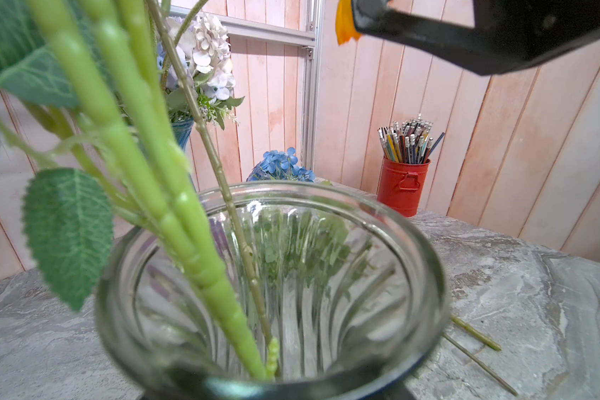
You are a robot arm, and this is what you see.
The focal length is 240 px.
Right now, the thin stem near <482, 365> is 11 in from the gripper tips.
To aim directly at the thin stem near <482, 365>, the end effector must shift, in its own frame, down.
